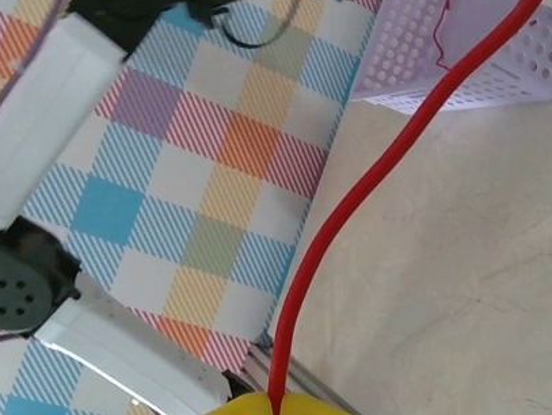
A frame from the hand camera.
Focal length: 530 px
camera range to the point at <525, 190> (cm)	45.4
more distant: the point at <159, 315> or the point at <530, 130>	point at <159, 315>
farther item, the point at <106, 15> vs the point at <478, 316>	point at <478, 316>
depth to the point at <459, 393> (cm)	44.0
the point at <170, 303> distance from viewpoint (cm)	84.4
